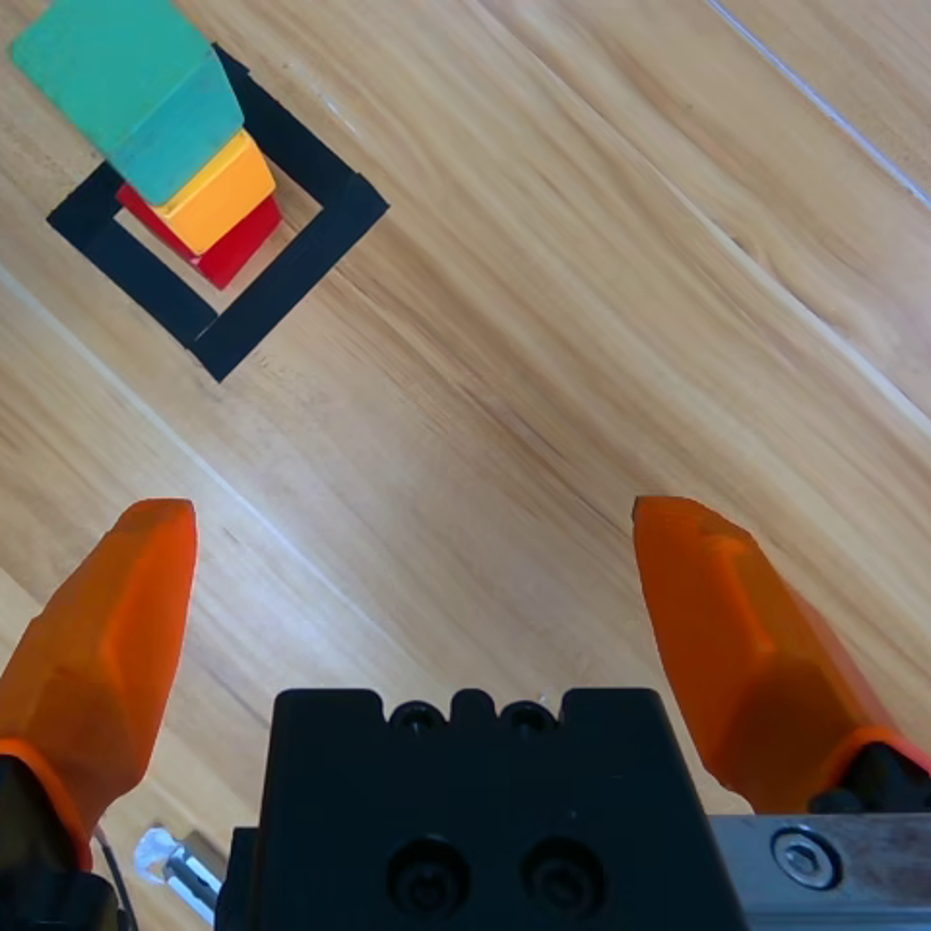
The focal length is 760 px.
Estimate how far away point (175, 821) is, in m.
0.315
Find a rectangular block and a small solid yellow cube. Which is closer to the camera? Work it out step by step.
Rectangular block: at (128, 68), depth ≈ 19.7 cm
Small solid yellow cube: at (233, 185), depth ≈ 25.1 cm
Compare the depths: 19.7 < 25.1
Answer: rectangular block
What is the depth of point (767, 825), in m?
0.075
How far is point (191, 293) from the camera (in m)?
0.316
